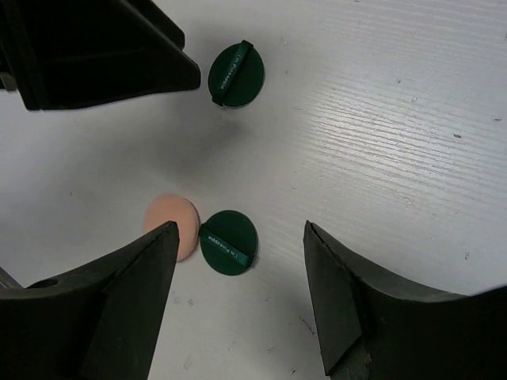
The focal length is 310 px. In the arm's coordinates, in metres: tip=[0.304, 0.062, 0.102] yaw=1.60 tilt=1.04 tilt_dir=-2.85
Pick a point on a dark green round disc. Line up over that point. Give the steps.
Dark green round disc: pixel (227, 235)
Spot straight below the gripper: (295, 227)
Offset right in the picture ≈ -0.056 m
Offset up in the picture ≈ -0.006 m
Picture right, in the arm's axes = (cos(yaw), sin(yaw)) = (cos(1.60), sin(1.60)) = (-0.029, 1.000)
Picture up, in the arm's axes = (-sin(yaw), cos(yaw)) = (-1.000, -0.029)
Move = offset right * picture right + offset up * picture up = -0.056 * (-0.029, 1.000) + (-0.006) * (-1.000, -0.029) = (0.008, -0.056) m
Goal = tip + move = (0.304, 0.062) + (0.008, -0.056) = (0.312, 0.006) m
Length of the move = sqrt(0.008^2 + (-0.056)^2) = 0.057 m
Lined up before moving (within 0.02 m)? 0.057 >= 0.02, so no
